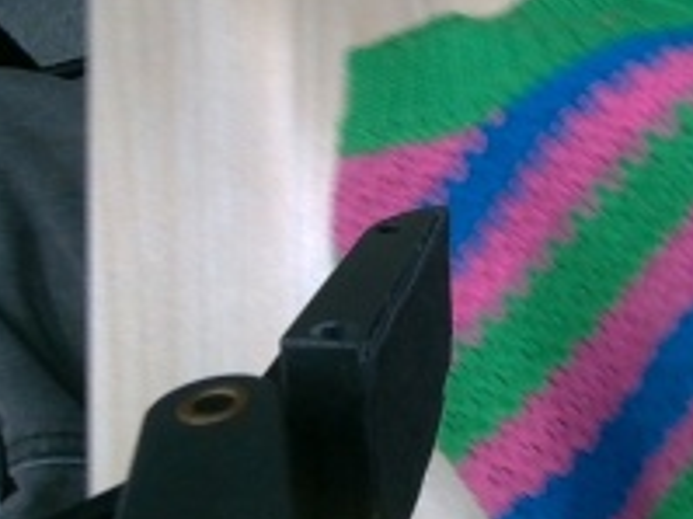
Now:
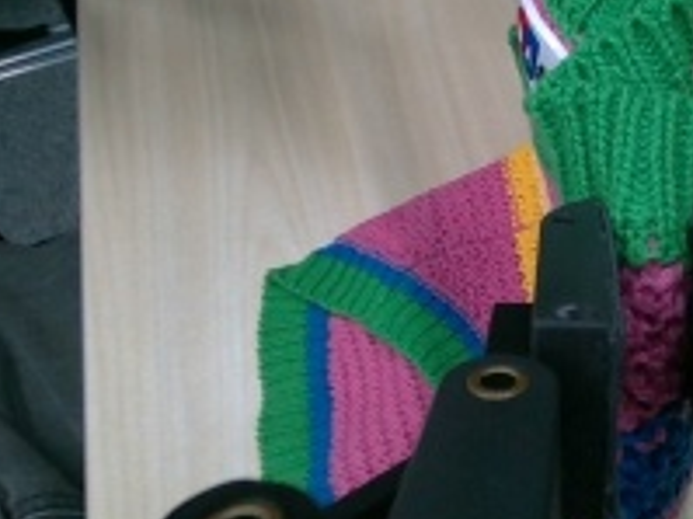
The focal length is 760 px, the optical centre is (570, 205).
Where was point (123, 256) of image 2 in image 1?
[158, 163]
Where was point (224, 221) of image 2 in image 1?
[317, 130]
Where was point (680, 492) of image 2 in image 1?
on the gripper
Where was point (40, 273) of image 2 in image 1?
[51, 123]
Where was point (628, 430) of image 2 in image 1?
on the gripper
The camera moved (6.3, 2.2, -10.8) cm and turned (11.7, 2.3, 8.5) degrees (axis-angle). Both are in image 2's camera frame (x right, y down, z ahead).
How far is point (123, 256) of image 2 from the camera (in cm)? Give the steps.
In image 1: (158, 163)
Lens distortion: small
With the camera's turn undone = (158, 163) rotated by (-11.7, -2.3, -8.5) degrees = (120, 386)
Disparity in y = 386 - 256 = 130 px
Pixels from centre = 386 - 205 = 181 px
Depth = (focal length × move down - pixels from centre × move ahead) / disparity = (760 × 2.2 - 181 × (-10.8)) / 130 = (1672 - (-1954.8)) / 130 = 3626.8 / 130 = 27.9 cm
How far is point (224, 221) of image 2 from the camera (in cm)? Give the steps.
In image 1: (317, 130)
Lens distortion: small
With the camera's turn undone = (317, 130) rotated by (-11.7, -2.3, -8.5) degrees = (284, 327)
Disparity in y = 327 - 221 = 106 px
Pixels from centre = 327 - 205 = 122 px
Depth = (focal length × move down - pixels from centre × move ahead) / disparity = (760 × 2.2 - 122 × (-10.8)) / 106 = (1672 - (-1317.6)) / 106 = 2989.6 / 106 = 28.2 cm
